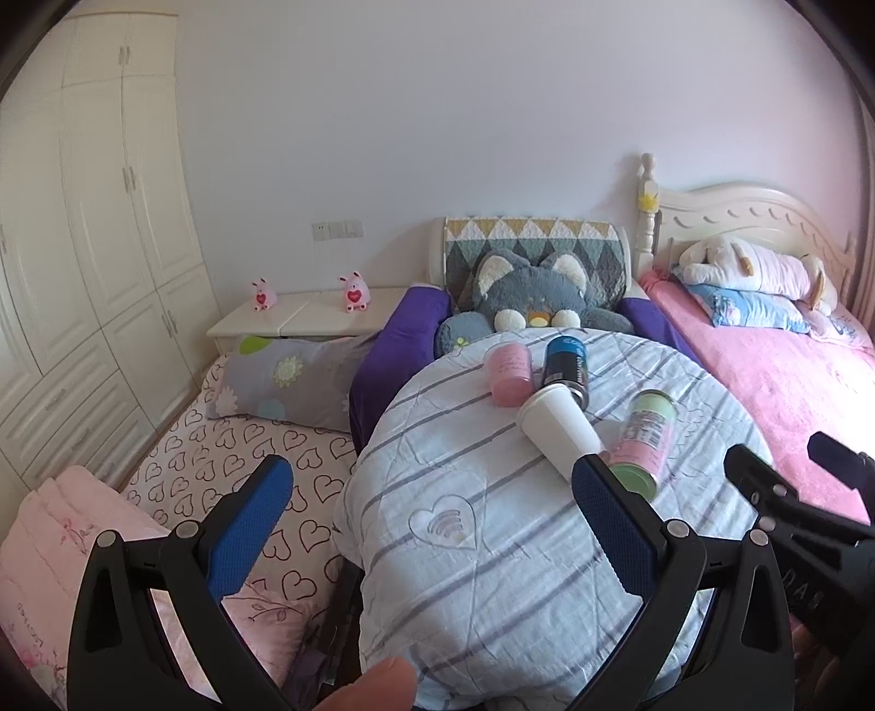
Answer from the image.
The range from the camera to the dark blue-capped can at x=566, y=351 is forty-three centimetres.
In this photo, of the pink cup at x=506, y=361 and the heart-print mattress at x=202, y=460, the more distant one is the heart-print mattress.
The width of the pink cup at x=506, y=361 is six centimetres.
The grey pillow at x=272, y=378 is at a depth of one hundred ten centimetres.
